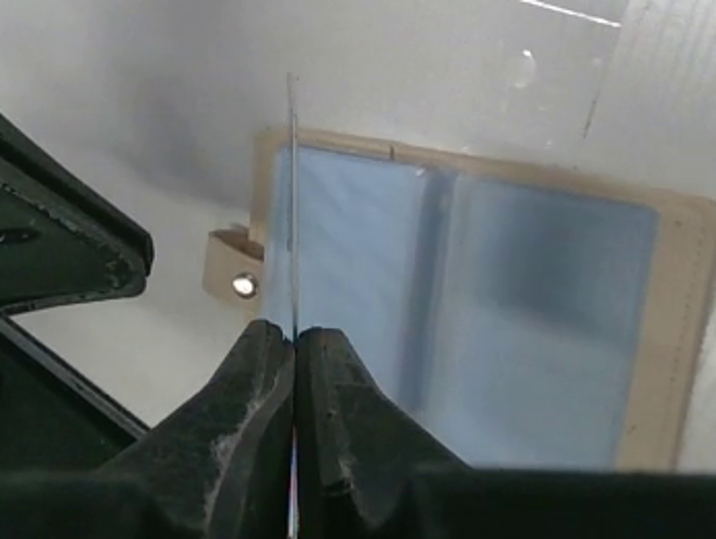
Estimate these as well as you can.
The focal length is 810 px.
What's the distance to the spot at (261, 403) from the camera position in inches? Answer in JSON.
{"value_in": 4.0}
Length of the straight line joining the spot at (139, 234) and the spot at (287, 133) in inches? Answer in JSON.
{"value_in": 2.8}
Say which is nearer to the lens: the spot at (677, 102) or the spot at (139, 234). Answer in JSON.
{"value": "spot at (677, 102)"}
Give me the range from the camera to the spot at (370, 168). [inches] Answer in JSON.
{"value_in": 10.4}
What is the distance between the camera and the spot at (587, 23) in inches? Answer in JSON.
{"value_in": 9.0}
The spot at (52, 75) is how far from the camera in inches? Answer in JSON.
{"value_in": 14.4}
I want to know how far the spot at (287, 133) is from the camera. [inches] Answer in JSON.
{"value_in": 11.5}
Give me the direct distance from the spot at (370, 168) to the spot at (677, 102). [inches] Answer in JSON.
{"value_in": 3.7}
